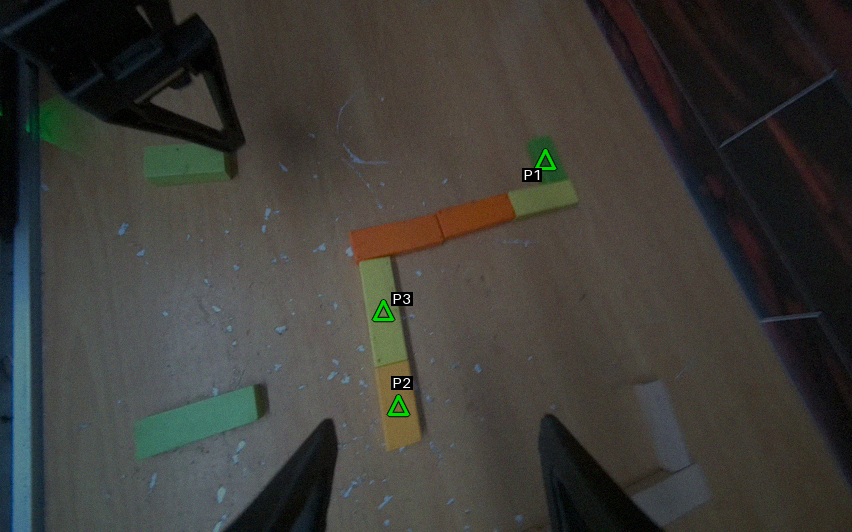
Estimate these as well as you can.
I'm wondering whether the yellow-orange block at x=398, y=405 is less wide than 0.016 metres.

No.

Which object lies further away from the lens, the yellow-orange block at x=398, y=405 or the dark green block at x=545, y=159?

I'd go with the dark green block.

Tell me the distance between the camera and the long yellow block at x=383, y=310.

About 0.268 metres.

